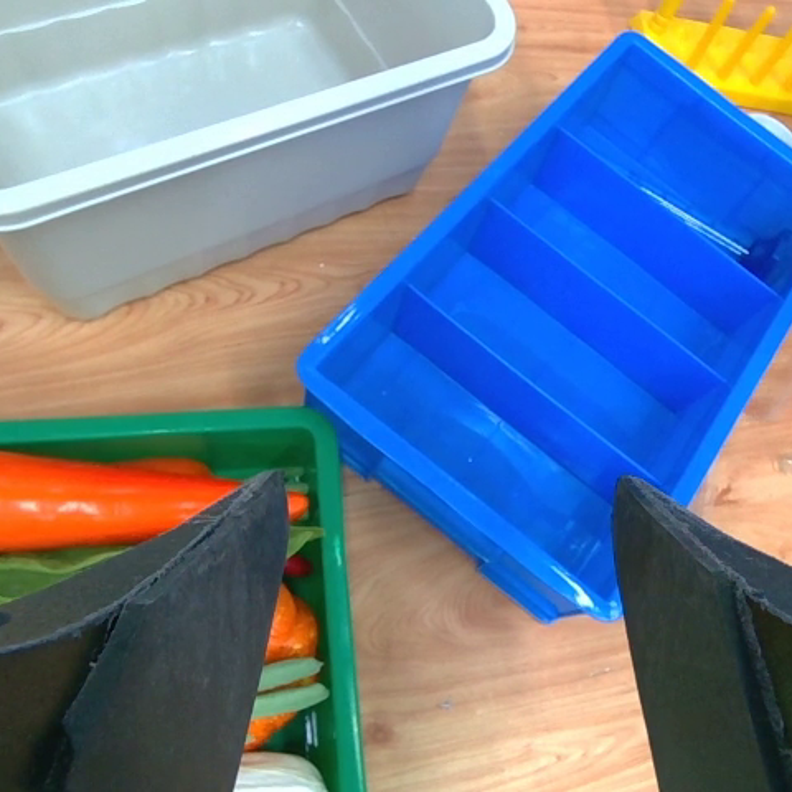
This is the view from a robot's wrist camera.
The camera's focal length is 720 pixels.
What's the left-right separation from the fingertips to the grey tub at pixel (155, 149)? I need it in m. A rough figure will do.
0.12 metres left

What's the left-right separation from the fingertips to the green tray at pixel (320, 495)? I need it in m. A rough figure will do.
0.06 metres left

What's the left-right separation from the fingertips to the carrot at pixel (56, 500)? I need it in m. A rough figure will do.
0.17 metres left

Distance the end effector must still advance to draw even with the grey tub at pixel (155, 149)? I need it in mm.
187 millimetres

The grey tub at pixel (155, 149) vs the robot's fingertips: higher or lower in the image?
higher

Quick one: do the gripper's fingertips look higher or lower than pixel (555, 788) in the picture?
higher

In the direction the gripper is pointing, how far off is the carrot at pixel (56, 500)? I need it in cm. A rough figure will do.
8 centimetres

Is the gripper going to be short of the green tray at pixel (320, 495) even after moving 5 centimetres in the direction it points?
yes

